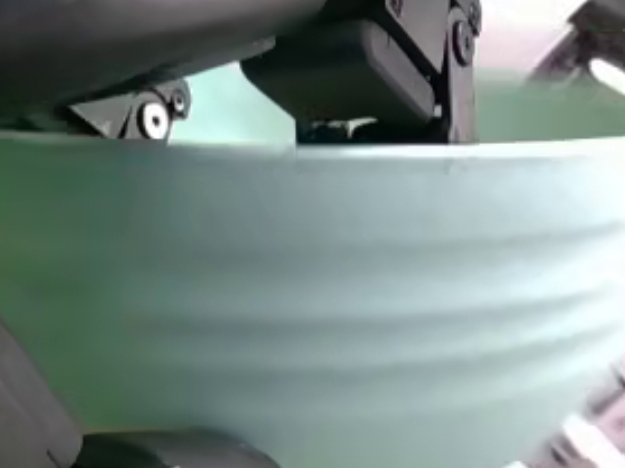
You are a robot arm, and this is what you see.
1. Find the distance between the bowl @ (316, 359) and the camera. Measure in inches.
approximately 5.6 in
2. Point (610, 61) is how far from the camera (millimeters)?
approximately 6036 mm
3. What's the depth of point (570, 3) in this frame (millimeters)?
approximately 2331 mm
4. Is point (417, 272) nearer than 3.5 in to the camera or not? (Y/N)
N
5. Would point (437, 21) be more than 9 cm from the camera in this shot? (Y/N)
Y
